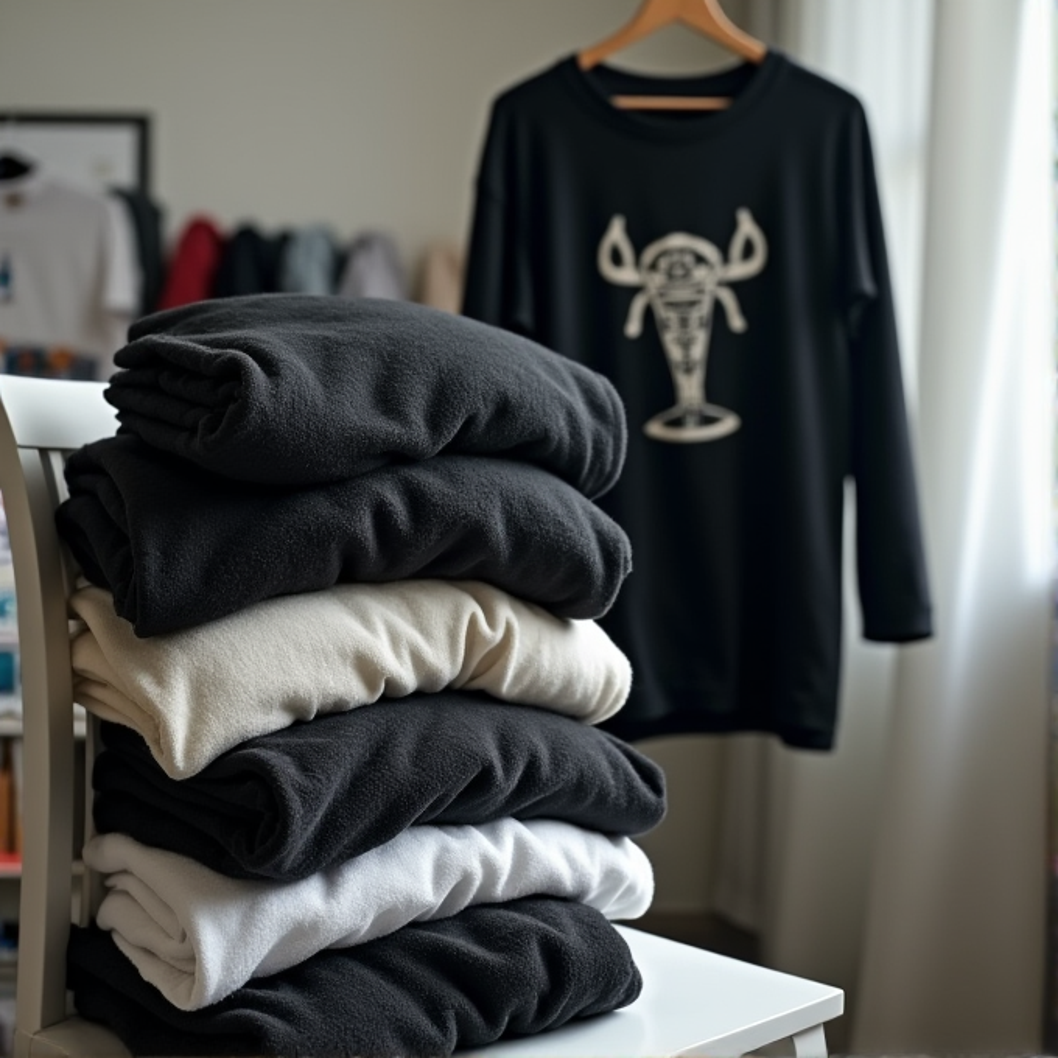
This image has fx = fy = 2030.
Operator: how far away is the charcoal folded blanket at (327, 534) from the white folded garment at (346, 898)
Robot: ~0.27 metres
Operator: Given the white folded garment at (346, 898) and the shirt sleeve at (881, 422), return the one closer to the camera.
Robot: the white folded garment
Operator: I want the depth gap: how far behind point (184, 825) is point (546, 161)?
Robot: ~0.91 metres
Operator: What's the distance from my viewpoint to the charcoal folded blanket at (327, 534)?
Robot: ~1.52 metres
